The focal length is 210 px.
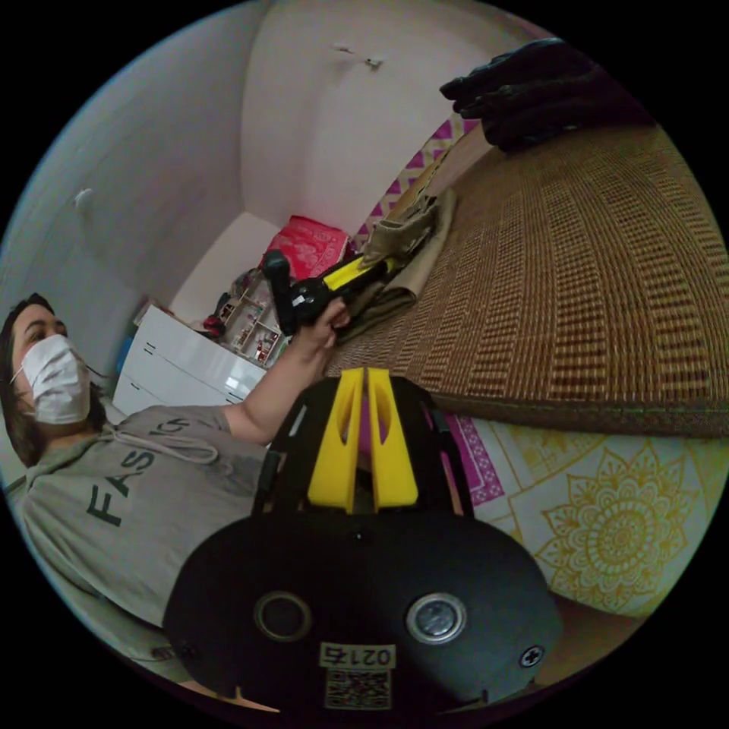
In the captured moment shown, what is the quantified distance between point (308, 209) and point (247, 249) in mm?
1215

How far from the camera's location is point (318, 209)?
7.433 feet

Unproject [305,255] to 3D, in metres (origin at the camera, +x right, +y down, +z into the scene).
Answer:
(-0.806, -1.519, 2.528)

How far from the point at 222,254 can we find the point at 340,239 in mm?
1897

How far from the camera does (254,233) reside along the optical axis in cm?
277.8

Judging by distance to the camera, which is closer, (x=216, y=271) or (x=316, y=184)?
(x=316, y=184)

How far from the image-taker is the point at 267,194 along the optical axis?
87.01 inches

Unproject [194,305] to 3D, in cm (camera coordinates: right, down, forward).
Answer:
(-255.9, -97.6, 249.8)

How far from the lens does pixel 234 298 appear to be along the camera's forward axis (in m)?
2.67

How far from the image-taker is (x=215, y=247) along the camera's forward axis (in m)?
2.55

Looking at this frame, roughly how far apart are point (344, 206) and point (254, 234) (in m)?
1.72

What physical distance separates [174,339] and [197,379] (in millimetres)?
580

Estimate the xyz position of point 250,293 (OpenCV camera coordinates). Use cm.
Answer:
(-170.7, -114.8, 278.9)

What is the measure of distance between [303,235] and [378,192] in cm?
122.7

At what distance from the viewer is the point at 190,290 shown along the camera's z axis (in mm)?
2442

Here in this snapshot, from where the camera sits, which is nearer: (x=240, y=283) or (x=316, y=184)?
(x=316, y=184)

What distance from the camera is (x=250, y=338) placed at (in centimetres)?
282.9

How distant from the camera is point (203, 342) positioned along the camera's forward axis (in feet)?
7.06

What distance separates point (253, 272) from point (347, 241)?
140.1 cm

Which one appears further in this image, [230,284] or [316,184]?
[230,284]

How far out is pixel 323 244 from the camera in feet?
8.27
